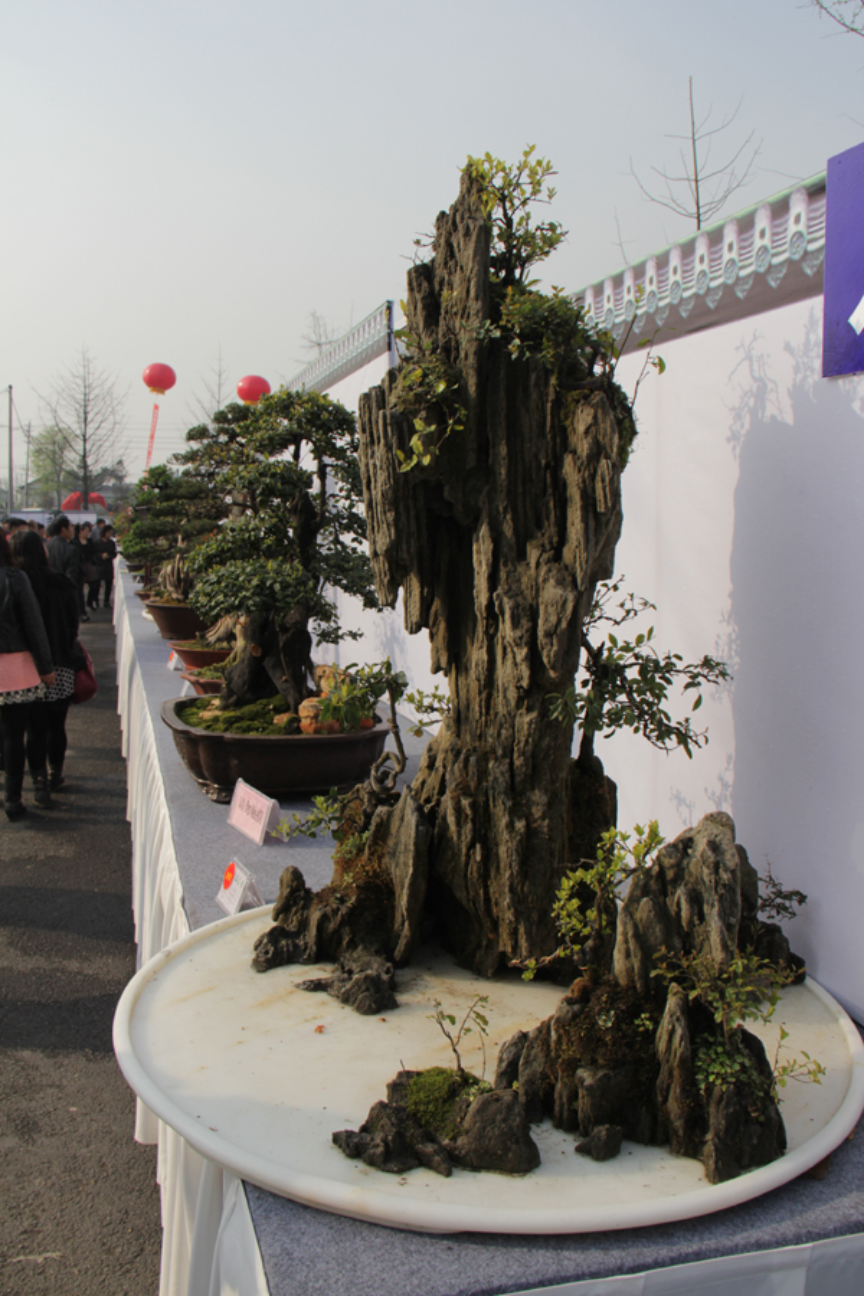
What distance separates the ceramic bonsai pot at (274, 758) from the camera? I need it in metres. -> Approximately 3.50m.
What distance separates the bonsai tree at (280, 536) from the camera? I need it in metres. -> Approximately 3.76m.
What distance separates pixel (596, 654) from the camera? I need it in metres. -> Approximately 2.48m.
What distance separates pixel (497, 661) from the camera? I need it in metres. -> Approximately 2.45m.
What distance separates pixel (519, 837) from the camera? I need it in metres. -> Approximately 2.42m.
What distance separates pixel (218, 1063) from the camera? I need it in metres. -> Approximately 2.14m.
